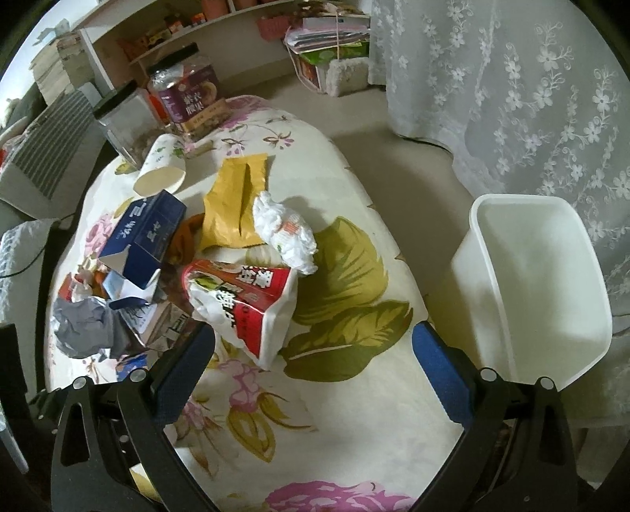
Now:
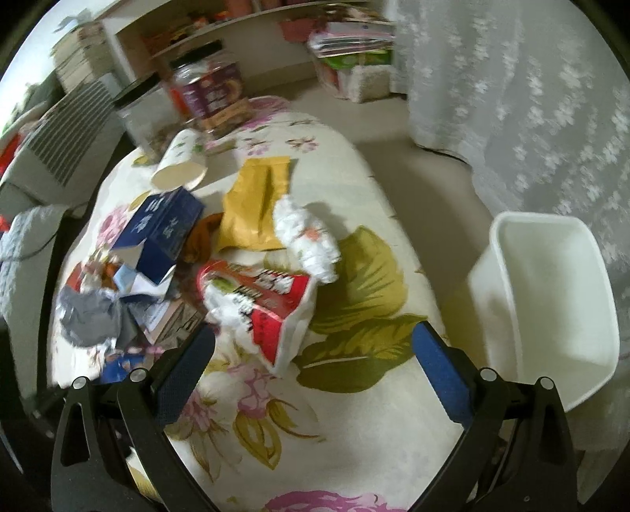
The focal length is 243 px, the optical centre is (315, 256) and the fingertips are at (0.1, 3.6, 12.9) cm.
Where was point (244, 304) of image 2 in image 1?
[227, 300]
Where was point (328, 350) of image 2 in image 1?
[312, 341]
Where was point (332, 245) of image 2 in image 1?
[309, 237]
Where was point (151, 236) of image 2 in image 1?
[136, 241]
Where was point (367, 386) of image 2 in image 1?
[354, 374]
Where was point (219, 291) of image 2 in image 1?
[203, 289]
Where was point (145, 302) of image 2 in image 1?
[134, 306]
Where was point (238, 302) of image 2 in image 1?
[221, 298]
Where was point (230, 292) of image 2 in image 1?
[213, 289]
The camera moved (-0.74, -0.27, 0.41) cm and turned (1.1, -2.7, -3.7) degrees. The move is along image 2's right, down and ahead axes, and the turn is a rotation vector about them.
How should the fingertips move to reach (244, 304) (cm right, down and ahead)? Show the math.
Match in image 1: (227, 300)
Lens distortion: small
Corrected for the turn = (227, 300) rotated by (-1.1, 2.7, 3.7) degrees = (237, 299)
Parallax in x = 237 - 244 = -7 px, too small to triangulate
Depth by eye ≈ 15.0 cm
Right of the camera ≈ -4.6 cm
Down from the camera ≈ 3.1 cm
From the fingertips = (right, down, depth) - fingertips = (-4.6, 3.1, 15.0) - (0.1, 3.6, 12.9) = (-4.7, -0.5, 2.1) cm
Is that point where the fingertips would close? no
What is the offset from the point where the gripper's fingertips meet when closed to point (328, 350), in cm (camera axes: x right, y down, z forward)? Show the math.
Match in image 1: (312, 341)
Lens distortion: small
Corrected for the turn = (312, 341) rotated by (-1.1, 2.7, 3.7) degrees = (318, 346)
Parallax in x = 318 - 328 = -10 px
Pixels from centre = 318 - 315 = 3 px
Depth = (focal length · move right - pixels from centre · move ahead) / parallax = (243 · (-0.74) - 3 · 0.41) / (-10) = (-179.82 - 1.23) / (-10) = -181.05 / (-10) = 18.1 cm
Right of the camera ≈ 1.0 cm
Down from the camera ≈ 7.4 cm
From the fingertips = (right, down, depth) - fingertips = (1.0, 7.4, 18.1) - (0.1, 3.6, 12.9) = (0.9, 3.8, 5.2) cm
Is that point where the fingertips would close? no
